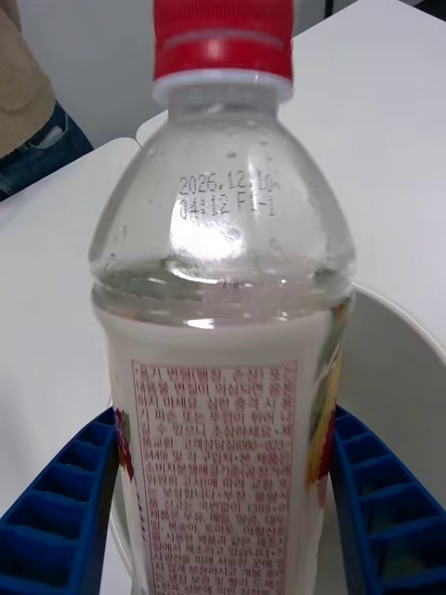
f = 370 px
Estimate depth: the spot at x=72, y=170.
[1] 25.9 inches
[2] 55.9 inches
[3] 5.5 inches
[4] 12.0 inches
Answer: 1
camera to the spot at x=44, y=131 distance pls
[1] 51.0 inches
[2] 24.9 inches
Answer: 2
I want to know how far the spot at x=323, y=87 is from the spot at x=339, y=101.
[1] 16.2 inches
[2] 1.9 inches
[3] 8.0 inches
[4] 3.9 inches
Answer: 2
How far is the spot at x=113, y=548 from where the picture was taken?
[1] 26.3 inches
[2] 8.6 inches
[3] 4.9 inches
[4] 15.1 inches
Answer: 4
